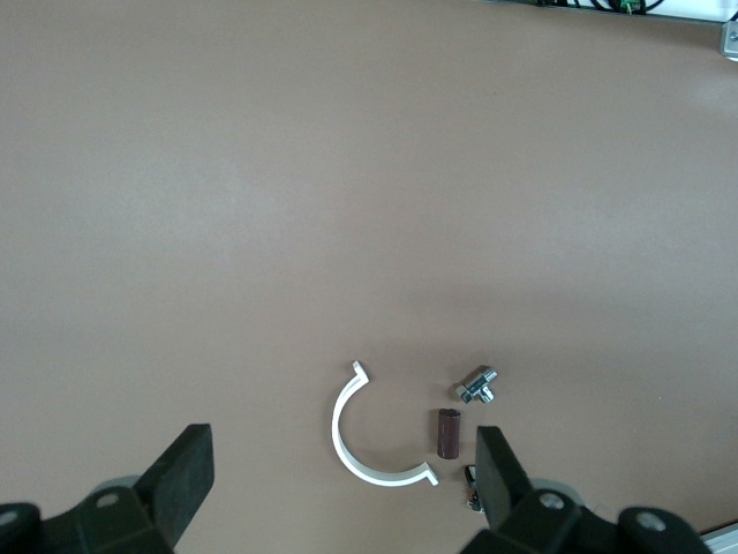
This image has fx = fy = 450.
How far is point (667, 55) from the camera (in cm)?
59.5
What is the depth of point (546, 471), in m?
0.635
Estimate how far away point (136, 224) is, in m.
0.582
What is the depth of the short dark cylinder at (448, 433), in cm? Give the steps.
Real span ≈ 6.6 cm
Opposite edges: (447, 458), (449, 409)
Span in pixels = √((449 - 447)² + (458 - 409)²) = 49 px
Distance = focal length × real span / span in pixels = 450 × 6.6 / 49 = 60.6 cm
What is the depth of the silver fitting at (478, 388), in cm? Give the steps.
Real span ≈ 5.6 cm
Opposite edges: (464, 401), (496, 374)
Span in pixels = √((496 - 464)² + (401 - 374)²) = 42 px
Distance = focal length × real span / span in pixels = 450 × 5.6 / 42 = 60.0 cm
